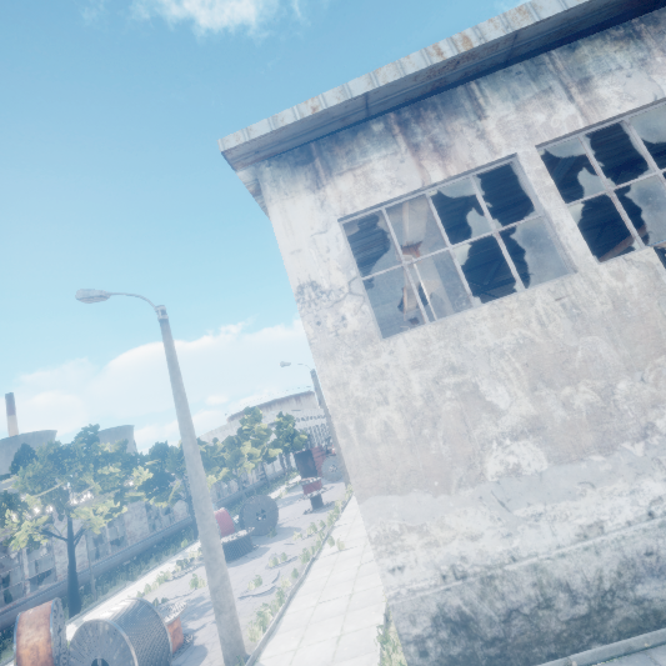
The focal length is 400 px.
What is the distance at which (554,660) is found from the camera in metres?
6.06

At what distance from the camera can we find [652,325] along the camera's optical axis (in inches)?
259

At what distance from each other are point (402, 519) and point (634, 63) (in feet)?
31.8

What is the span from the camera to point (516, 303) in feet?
23.1

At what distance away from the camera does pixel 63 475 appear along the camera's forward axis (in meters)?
19.5

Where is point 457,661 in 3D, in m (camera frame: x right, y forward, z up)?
(1.93, 6.28, -5.00)

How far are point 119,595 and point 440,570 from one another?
2084cm

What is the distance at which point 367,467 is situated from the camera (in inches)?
276

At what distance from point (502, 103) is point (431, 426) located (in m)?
6.55

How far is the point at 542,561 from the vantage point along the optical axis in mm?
6299

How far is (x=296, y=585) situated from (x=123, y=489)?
41.1ft

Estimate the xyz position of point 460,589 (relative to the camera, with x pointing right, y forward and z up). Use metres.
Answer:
(2.03, 6.44, -4.02)

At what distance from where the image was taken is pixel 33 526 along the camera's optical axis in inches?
773

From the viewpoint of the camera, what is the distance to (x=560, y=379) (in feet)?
22.0

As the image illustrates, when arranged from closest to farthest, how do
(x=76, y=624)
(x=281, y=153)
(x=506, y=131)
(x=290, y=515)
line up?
1. (x=506, y=131)
2. (x=281, y=153)
3. (x=76, y=624)
4. (x=290, y=515)

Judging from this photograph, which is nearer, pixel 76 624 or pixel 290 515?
pixel 76 624

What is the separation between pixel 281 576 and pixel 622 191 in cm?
2099

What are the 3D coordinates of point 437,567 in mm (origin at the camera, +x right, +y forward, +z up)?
(1703, 6549, -3752)

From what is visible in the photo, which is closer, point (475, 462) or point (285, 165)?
point (475, 462)

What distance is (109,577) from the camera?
2531 centimetres

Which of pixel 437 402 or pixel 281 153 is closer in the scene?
pixel 437 402

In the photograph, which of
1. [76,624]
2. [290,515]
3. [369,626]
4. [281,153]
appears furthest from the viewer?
[290,515]

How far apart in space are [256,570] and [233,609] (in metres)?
7.31
